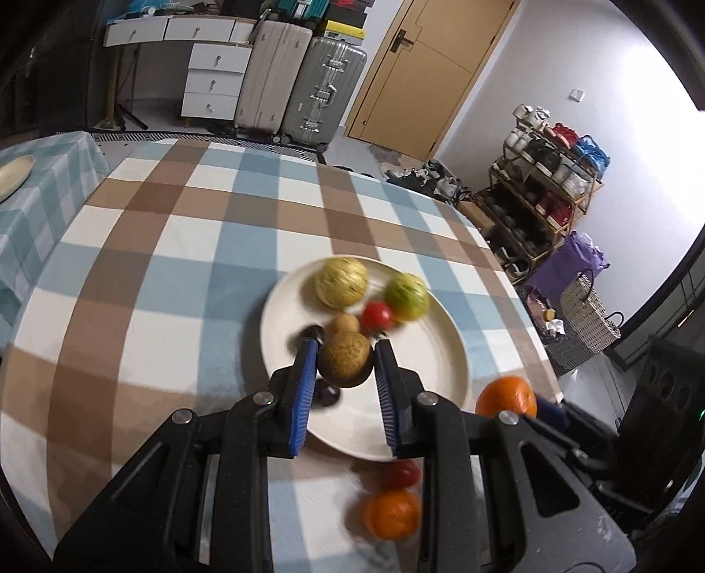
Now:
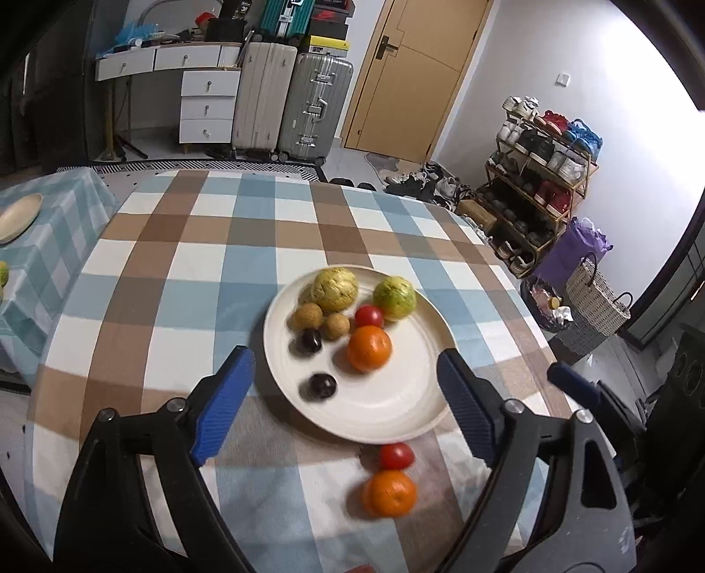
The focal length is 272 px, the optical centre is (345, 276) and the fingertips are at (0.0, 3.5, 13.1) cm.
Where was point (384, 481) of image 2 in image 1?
[388, 501]
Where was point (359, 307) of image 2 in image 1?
[367, 304]
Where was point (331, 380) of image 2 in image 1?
[335, 386]
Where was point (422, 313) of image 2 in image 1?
[433, 316]
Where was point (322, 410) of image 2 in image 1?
[323, 419]
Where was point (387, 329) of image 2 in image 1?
[396, 330]
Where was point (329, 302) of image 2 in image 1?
[336, 296]
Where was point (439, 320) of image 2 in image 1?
[449, 325]
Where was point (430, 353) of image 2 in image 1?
[439, 361]
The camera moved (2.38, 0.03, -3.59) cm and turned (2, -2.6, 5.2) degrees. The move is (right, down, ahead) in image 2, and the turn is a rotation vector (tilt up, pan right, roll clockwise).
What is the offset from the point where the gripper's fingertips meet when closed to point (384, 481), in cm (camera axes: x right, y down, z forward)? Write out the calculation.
In image 1: (388, 501)
Lens distortion: too large to triangulate
Depth ≈ 17.8 cm
Right of the camera ≈ 3.2 cm
Down from the camera ≈ 17.2 cm
From the fingertips = (right, down, depth) − fingertips = (3.2, 17.2, 17.8) − (0.0, 3.5, 13.1) = (3.2, 13.7, 4.7) cm
Is that point where the fingertips would close? no
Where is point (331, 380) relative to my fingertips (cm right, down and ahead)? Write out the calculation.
In image 1: (335, 386)
Lens distortion: small
With the camera's turn undone = (335, 386) rotated by (-2, 2.6, -5.2) degrees = (358, 397)
Shift in x = 358 − 331 = 27 px
Pixels from centre = 358 − 345 = 13 px
Depth = (focal length × move right − pixels from centre × move ahead) ÷ shift = (272 × 2.38 − 13 × (-3.59)) ÷ 27 = (647.36 − (-46.67)) ÷ 27 = 694.03 ÷ 27 = 25.7 cm
Right of the camera ≈ -1.4 cm
Down from the camera ≈ 10.3 cm
From the fingertips = (right, down, depth) − fingertips = (-1.4, 10.3, 25.7) − (0.0, 3.5, 13.1) = (-1.4, 6.8, 12.6) cm
Is that point where the fingertips would close? no
